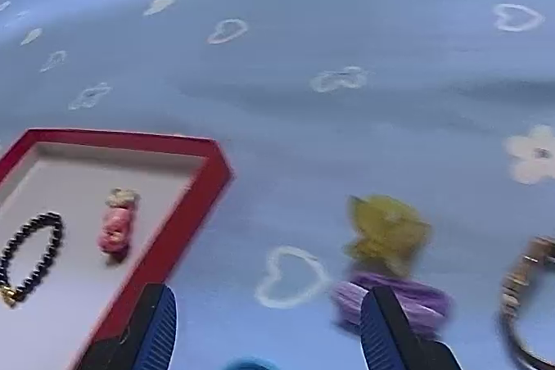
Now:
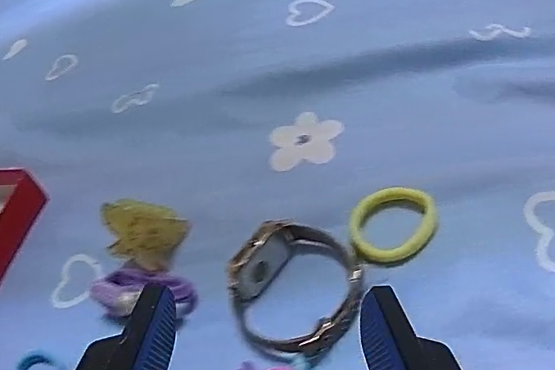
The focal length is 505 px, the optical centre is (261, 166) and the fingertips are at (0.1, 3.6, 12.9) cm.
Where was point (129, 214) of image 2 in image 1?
[391, 214]
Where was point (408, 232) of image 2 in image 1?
out of view
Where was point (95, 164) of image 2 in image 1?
[297, 147]
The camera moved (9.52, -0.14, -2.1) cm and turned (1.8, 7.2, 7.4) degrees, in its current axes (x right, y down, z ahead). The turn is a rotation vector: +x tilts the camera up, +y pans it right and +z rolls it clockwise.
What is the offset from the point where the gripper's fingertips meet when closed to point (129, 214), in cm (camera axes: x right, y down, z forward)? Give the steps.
Same point in image 1: (391, 214)
Lens distortion: small
Corrected for the turn = (391, 214) rotated by (-1.8, -7.2, -7.4) degrees = (332, 216)
Parallax in x = 332 - 129 = 203 px
Pixels from centre = 332 - 261 = 71 px
Depth = (focal length * move right - pixels from centre * move ahead) / parallax = (505 * 9.52 - 71 * (-2.1)) / 203 = (4807.6 - (-149.1)) / 203 = 4956.7 / 203 = 24.4 cm
Right of the camera = (x - centre x) * depth / focal length = (129 - 261) * 24.4 / 505 = -6.4 cm
Down from the camera = (y - centre y) * depth / focal length = (214 - 166) * 24.4 / 505 = 2.3 cm
From the fingertips = (right, down, depth) - fingertips = (-6.4, 2.3, 24.4) - (0.1, 3.6, 12.9) = (-6.5, -1.3, 11.5) cm
Between the fingers? no
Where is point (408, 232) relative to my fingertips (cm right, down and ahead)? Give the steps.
Same point in image 1: out of view, so can't triangulate
Estimated depth: about 21.3 cm
Right of the camera: about 6.4 cm
Down from the camera: about 2.9 cm
From the fingertips = (right, down, depth) - fingertips = (6.4, 2.9, 21.3) - (0.1, 3.6, 12.9) = (6.3, -0.7, 8.4) cm
Between the fingers? no
